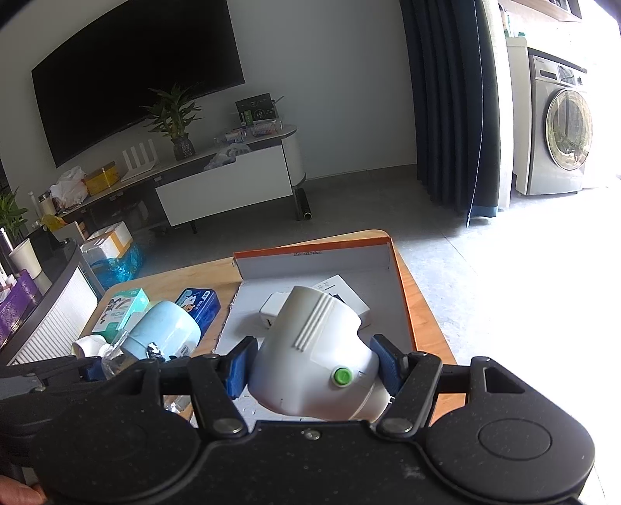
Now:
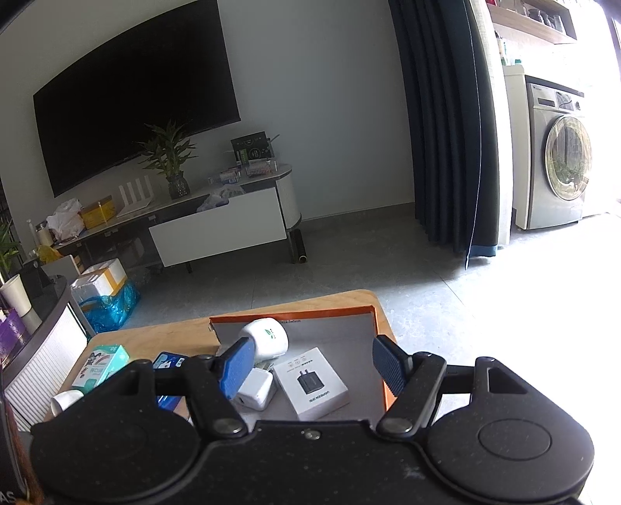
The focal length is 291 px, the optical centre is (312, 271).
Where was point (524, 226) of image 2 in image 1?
[524, 191]
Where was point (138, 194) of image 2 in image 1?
[142, 157]
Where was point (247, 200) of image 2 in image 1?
[254, 157]
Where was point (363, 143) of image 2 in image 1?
[366, 105]
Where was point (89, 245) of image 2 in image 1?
[93, 211]
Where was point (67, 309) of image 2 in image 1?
[77, 270]
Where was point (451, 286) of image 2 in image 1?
[453, 243]
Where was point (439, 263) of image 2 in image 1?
[441, 222]
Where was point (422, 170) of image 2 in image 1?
[425, 133]
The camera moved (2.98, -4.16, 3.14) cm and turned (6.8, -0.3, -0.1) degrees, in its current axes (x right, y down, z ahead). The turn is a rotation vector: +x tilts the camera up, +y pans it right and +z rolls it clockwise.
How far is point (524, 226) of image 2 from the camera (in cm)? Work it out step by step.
Same point in image 1: (524, 191)
Lens distortion: too large to triangulate
Estimated depth ≈ 122.9 cm
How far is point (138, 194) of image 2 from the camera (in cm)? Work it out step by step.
Same point in image 1: (142, 157)
Lens distortion: too large to triangulate
Estimated depth ≈ 139.0 cm
